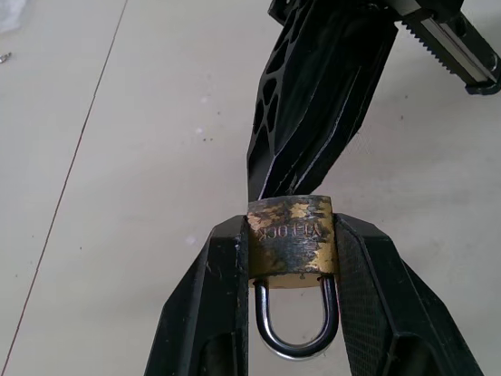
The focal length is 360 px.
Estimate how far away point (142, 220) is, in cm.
22.3
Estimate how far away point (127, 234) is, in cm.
22.0
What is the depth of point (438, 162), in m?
0.204
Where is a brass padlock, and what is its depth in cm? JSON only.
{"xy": [293, 243], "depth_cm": 9.1}
